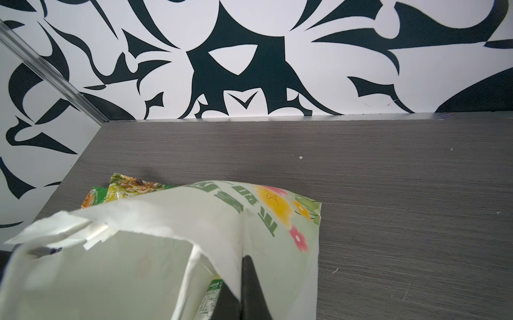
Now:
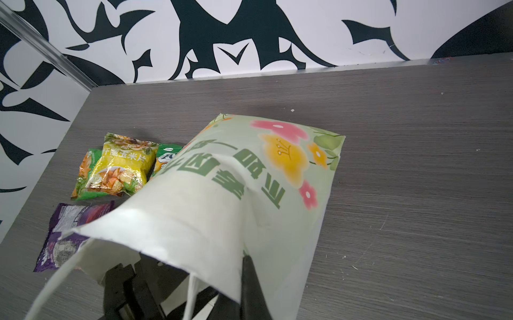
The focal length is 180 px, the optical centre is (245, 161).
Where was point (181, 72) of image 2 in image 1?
[191, 113]
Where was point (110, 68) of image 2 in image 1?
[123, 106]
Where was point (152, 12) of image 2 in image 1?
[168, 62]
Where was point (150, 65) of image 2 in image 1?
[161, 105]
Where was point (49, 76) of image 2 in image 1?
[64, 111]
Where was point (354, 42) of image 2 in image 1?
[359, 95]
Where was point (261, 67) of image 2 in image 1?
[269, 112]
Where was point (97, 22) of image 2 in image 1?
[116, 68]
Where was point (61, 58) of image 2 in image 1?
[78, 95]
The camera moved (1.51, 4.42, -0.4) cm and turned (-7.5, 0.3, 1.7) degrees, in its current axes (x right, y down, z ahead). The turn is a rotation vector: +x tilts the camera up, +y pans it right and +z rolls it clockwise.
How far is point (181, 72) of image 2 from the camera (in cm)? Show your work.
Match in image 1: (191, 113)
Lens distortion: small, but non-square pixels can throw off triangulation
Depth by eye ~ 56.3 cm
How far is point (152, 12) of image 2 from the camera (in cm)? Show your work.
Match in image 1: (168, 62)
Lens distortion: small, but non-square pixels can throw off triangulation
Depth by eye ~ 42.7 cm
